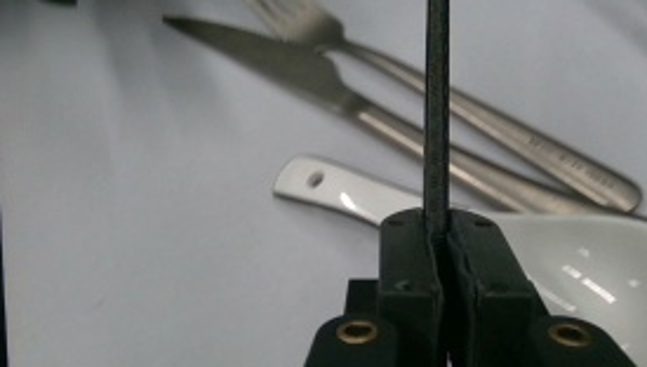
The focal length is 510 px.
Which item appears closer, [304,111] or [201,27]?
[304,111]

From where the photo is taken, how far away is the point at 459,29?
0.203 meters

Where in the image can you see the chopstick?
(434,71)

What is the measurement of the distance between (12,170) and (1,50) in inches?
3.38

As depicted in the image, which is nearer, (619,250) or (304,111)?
(619,250)

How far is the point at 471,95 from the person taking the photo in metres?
0.182

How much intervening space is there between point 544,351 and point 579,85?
0.139m

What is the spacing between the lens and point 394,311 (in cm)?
7.1

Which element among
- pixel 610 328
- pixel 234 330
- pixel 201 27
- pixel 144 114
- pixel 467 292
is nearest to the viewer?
pixel 467 292

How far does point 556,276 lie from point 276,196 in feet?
0.314

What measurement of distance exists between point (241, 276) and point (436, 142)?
0.089 m

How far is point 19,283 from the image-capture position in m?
0.189

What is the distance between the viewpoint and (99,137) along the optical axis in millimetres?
221

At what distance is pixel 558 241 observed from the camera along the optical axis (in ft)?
0.424

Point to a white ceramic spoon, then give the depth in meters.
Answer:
(612, 283), 0.117 meters

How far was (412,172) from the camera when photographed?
0.559 feet

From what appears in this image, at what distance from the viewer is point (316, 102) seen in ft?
0.650

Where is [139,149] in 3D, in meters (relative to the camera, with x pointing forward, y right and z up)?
(0.211, -0.071, 0.013)

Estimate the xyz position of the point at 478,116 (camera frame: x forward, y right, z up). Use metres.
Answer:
(0.173, 0.054, 0.023)
